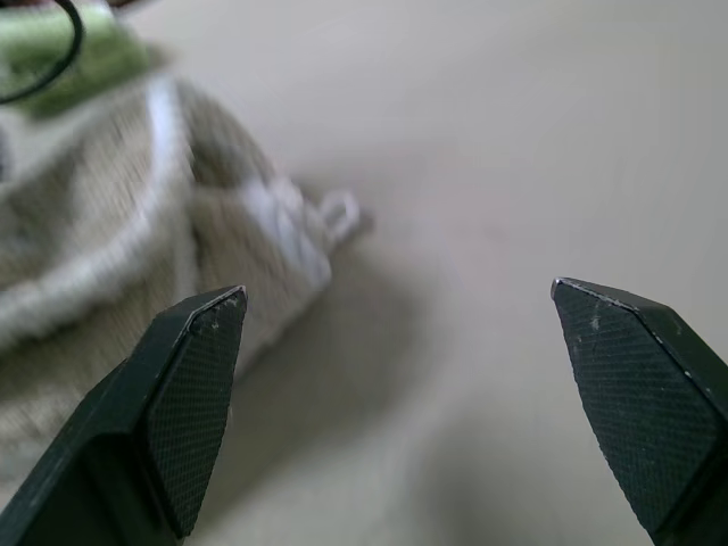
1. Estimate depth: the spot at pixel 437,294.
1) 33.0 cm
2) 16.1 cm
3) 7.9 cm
2
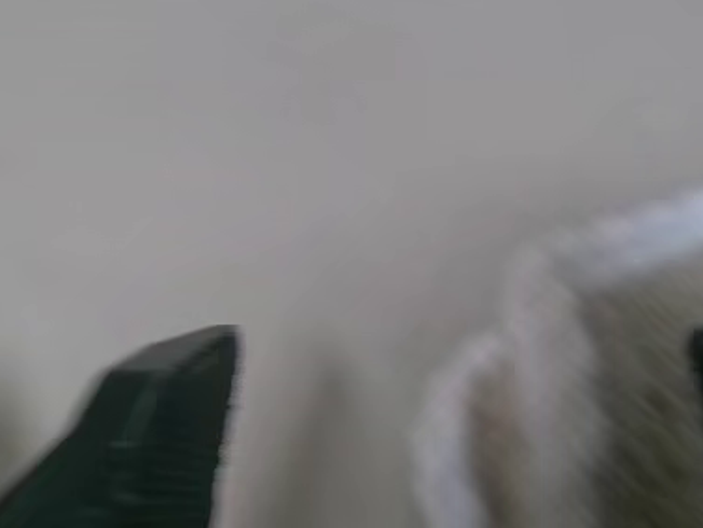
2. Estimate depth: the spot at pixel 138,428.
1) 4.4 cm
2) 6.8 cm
2
